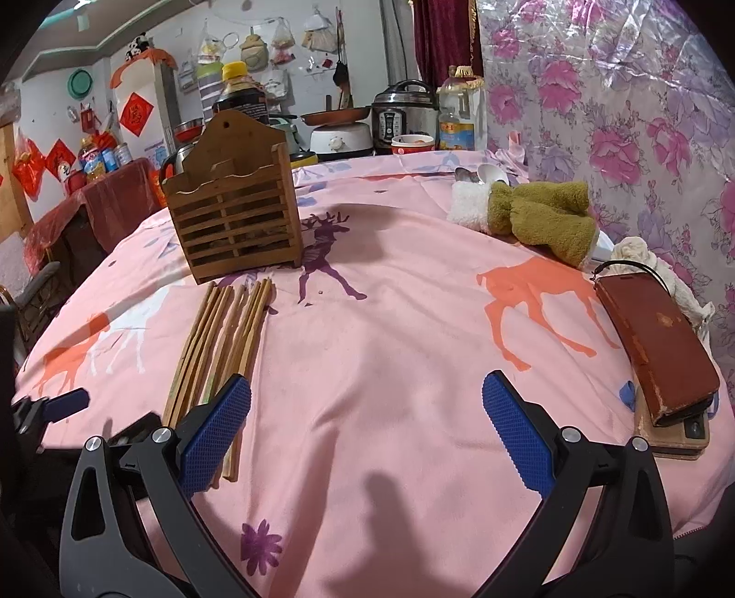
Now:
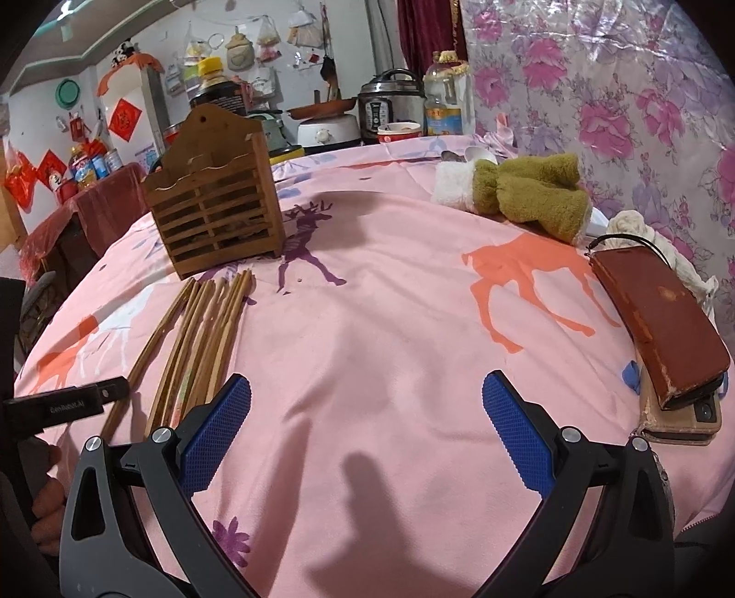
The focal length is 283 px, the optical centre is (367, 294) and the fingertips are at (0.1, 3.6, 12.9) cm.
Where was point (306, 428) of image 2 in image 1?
[334, 436]
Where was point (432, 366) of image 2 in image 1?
[448, 380]
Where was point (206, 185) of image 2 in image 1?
[229, 192]
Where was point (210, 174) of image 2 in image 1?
[234, 182]
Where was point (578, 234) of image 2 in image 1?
[584, 259]
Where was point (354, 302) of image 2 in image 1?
[376, 317]
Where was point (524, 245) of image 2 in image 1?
[534, 268]
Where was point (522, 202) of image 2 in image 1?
[533, 226]
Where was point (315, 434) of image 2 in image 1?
[342, 441]
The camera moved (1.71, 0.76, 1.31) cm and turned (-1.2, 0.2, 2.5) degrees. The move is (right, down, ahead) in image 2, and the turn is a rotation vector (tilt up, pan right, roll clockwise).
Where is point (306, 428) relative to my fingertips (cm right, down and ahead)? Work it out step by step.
In image 1: (334, 436)
Lens distortion: too large to triangulate
Estimated depth: about 14.3 cm
Right of the camera: about -3.4 cm
Down from the camera: about 7.5 cm
Offset = (right, down, depth) - fingertips = (-3.4, 7.5, 14.3) - (0.1, 3.6, 12.9) = (-3.5, 3.9, 1.4) cm
Would closing now pinch that exact spot? no
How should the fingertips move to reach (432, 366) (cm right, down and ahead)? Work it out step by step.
In image 1: (448, 380)
Lens distortion: too large to triangulate
Estimated depth: about 16.7 cm
Right of the camera: about 3.9 cm
Down from the camera: about 4.4 cm
Offset = (right, down, depth) - fingertips = (3.9, 4.4, 16.7) - (0.1, 3.6, 12.9) = (3.8, 0.8, 3.8) cm
Would closing now pinch that exact spot? no
